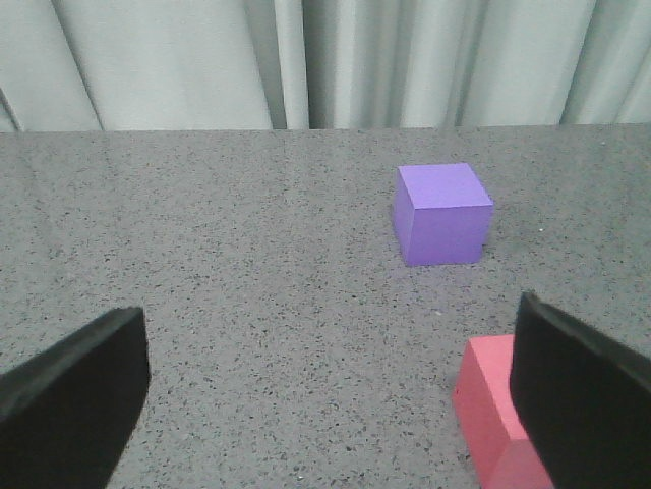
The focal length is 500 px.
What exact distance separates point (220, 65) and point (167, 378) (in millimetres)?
352

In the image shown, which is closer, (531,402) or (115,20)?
(531,402)

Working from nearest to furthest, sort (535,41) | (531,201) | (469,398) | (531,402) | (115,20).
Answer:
(531,402) < (469,398) < (531,201) < (115,20) < (535,41)

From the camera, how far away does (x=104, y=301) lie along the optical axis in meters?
0.376

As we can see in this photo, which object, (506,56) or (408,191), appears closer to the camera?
(408,191)

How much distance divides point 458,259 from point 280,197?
0.590 feet

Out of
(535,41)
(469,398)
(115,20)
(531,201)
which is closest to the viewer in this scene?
(469,398)

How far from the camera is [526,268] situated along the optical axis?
40.9 cm

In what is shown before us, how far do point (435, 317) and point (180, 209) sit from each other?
0.253 metres

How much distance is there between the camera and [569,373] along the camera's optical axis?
0.081m

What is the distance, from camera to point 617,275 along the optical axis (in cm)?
40.4

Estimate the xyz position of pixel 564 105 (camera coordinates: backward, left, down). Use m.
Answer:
(-0.604, -0.285, -0.140)

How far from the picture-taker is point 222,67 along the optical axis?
1.805 ft

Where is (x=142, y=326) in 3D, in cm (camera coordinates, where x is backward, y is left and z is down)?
(-9.3, 3.4, 1.9)

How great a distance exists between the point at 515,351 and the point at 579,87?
59.7 centimetres

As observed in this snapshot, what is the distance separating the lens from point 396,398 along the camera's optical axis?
0.315 meters

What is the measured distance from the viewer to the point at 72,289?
38.5cm

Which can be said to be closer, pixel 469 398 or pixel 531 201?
pixel 469 398

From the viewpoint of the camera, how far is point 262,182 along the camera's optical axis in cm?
50.4

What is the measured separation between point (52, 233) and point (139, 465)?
9.49 inches

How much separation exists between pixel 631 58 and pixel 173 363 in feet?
1.873

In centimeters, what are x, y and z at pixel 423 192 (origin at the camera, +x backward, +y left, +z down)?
(-39.0, -7.6, -2.3)

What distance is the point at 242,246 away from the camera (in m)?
0.429
